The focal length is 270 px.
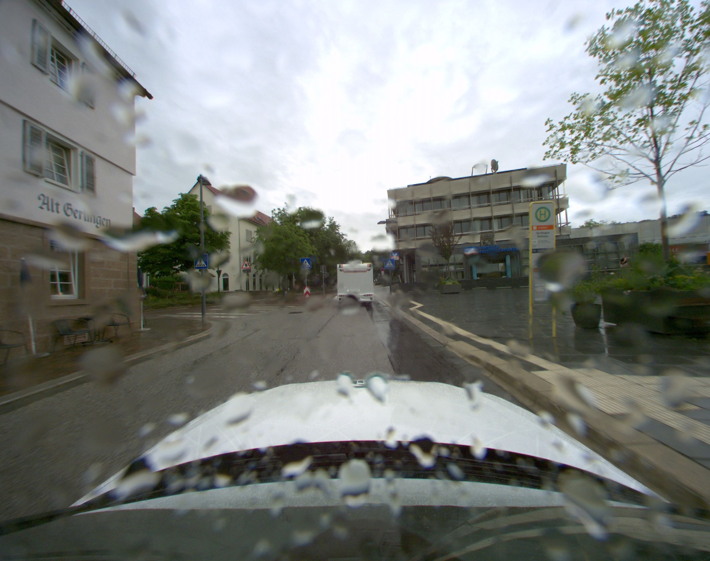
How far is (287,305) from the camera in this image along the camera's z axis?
18160mm

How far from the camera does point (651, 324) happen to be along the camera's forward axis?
222 inches

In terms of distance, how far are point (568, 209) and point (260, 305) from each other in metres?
37.5

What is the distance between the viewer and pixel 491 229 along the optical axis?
115ft

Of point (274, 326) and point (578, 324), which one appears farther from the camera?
point (274, 326)

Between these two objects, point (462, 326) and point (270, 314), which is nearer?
point (462, 326)

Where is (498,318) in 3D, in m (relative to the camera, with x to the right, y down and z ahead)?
(4.64, 1.30, 8.91)

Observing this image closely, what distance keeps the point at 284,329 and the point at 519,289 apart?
6.75 metres

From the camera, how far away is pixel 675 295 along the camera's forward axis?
5.41 metres

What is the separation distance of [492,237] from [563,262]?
7.65 metres

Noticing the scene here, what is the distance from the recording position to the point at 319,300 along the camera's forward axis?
69.0 ft

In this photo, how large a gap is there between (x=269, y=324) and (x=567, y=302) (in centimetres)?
947

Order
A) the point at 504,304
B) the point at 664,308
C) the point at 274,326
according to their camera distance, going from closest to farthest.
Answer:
the point at 664,308 → the point at 274,326 → the point at 504,304

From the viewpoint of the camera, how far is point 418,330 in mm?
7985

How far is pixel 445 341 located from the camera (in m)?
6.24

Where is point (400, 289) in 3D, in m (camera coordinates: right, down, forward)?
(4.05, 1.11, 26.79)

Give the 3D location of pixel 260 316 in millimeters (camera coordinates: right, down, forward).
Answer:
(-4822, 1776, 12808)

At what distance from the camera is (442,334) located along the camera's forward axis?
23.4 feet

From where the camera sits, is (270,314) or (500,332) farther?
(270,314)

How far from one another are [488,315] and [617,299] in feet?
11.5

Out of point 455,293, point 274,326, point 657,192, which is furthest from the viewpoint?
point 455,293

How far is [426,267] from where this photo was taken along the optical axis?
108 ft

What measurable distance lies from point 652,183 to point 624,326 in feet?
10.9
